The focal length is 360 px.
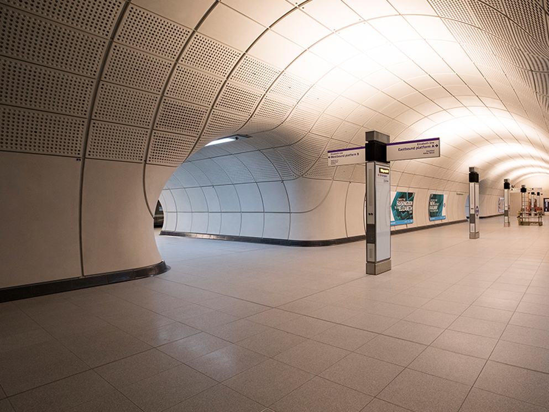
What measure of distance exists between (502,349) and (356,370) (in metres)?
1.85

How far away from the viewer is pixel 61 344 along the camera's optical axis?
14.5 feet

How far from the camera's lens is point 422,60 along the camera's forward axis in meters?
9.59

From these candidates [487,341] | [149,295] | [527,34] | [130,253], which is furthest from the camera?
[130,253]

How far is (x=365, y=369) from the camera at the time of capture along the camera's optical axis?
3.64 metres

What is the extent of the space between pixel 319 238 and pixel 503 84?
27.0 feet

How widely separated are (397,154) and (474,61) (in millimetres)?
3097

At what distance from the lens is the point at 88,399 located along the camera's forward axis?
10.3 ft

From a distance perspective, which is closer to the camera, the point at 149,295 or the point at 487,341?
the point at 487,341

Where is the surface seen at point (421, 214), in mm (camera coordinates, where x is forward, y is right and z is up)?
(24516, 10151, -572)

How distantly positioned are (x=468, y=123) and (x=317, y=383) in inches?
686

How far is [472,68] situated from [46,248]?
1132cm

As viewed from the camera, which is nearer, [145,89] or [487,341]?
[487,341]

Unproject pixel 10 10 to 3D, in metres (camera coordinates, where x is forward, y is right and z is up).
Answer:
(5.24, -3.89, 2.89)

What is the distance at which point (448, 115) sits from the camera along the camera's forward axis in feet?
51.7

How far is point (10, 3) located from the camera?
5.15m

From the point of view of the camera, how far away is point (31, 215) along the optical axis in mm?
6930

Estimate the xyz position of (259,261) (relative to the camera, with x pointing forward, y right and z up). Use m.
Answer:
(10.87, -0.46, -1.71)

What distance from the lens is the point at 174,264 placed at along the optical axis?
34.5 feet

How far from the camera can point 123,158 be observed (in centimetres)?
812

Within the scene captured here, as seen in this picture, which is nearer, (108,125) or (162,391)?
(162,391)

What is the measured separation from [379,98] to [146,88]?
7946 millimetres

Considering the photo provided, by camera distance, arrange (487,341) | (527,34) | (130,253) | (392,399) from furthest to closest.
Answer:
(130,253)
(527,34)
(487,341)
(392,399)
